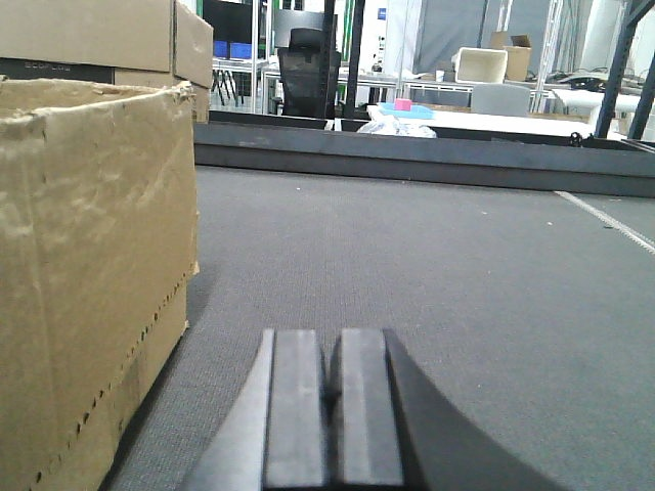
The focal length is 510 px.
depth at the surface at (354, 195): 84.8cm
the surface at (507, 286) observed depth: 55.7cm
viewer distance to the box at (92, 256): 22.0cm
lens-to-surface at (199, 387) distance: 36.0cm
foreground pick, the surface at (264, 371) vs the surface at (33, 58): the surface at (264, 371)
